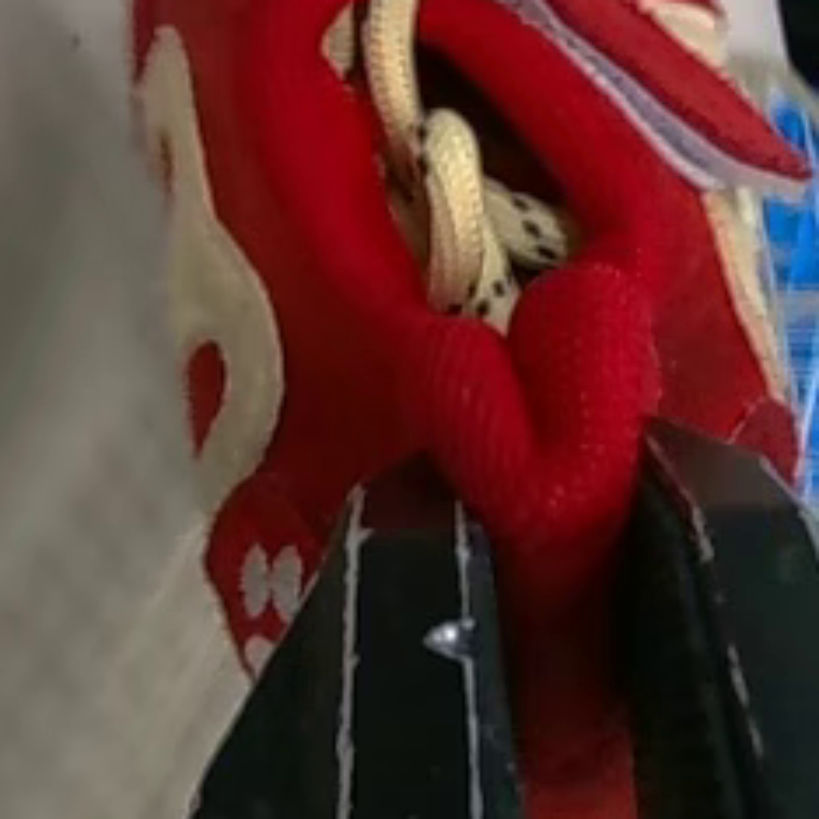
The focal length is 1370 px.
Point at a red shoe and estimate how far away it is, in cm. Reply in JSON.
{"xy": [453, 141], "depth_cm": 10.8}
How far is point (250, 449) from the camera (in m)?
0.114
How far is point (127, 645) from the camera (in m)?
0.264
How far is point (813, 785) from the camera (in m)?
0.061
